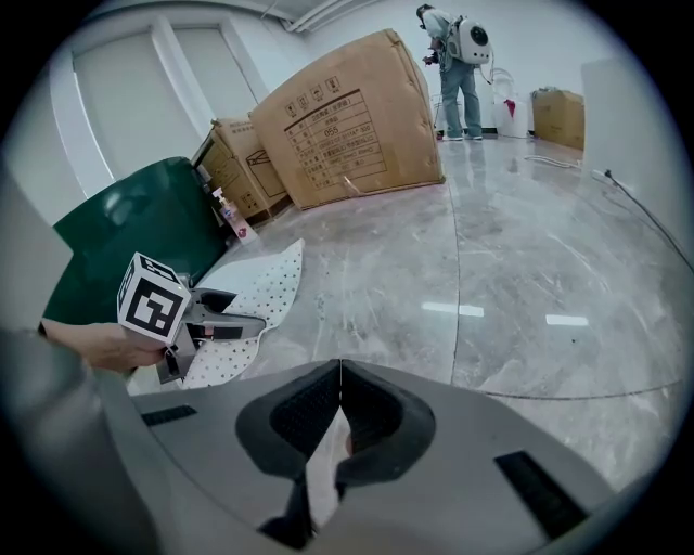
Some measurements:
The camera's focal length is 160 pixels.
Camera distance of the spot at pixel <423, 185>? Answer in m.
0.411 m
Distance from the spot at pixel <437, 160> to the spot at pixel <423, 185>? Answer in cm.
8.1 cm
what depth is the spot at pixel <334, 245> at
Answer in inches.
13.1 in
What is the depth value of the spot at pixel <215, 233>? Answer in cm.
67.6 cm
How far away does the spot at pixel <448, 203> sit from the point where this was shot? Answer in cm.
30.1 cm
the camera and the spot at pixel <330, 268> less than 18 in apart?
Yep
